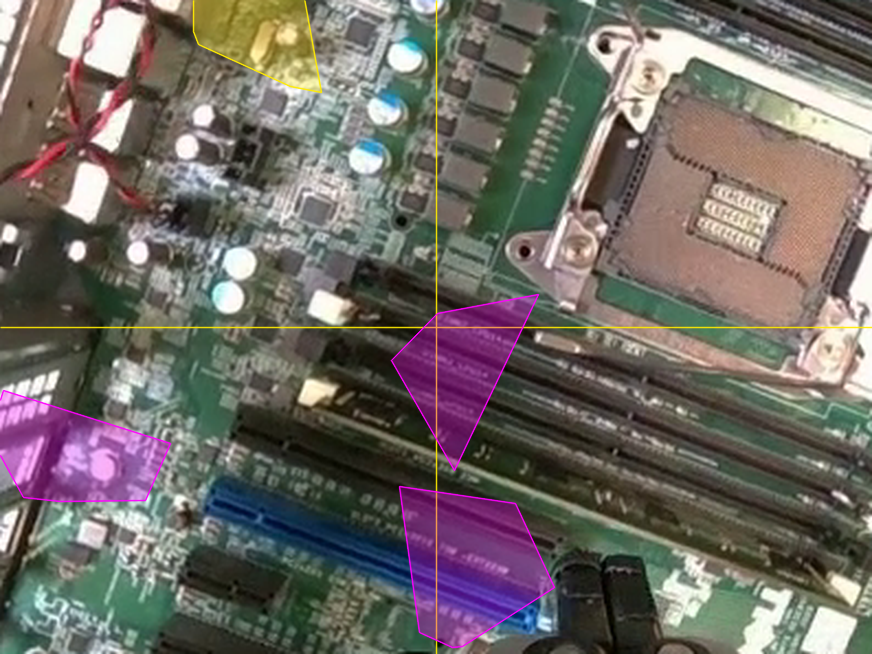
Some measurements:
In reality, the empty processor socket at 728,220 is 57 millimeters wide.
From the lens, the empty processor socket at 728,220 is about 221 millimeters away.
